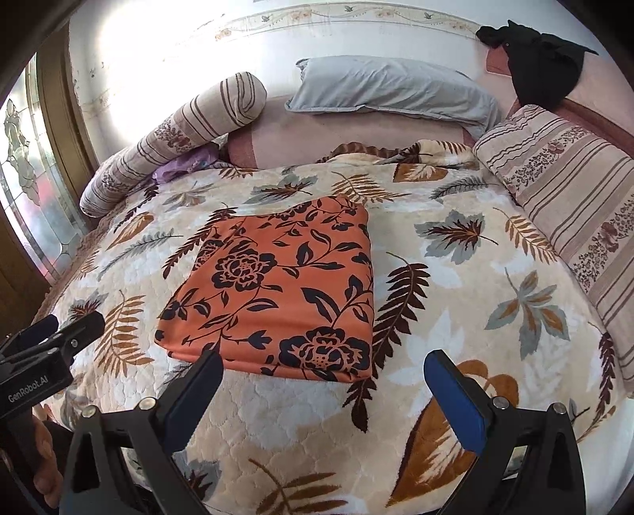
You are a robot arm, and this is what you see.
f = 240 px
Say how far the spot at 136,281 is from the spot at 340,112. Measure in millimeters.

About 641mm apart.

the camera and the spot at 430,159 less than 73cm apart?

yes

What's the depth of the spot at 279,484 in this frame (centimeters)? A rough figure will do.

16cm.

